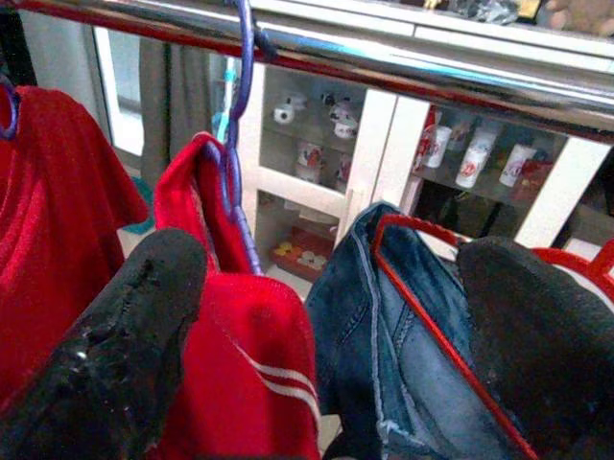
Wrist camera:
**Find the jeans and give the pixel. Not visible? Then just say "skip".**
(403, 364)

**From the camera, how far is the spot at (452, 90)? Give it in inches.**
about 5.6 inches

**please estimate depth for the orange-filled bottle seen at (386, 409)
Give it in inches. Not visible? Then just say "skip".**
skip

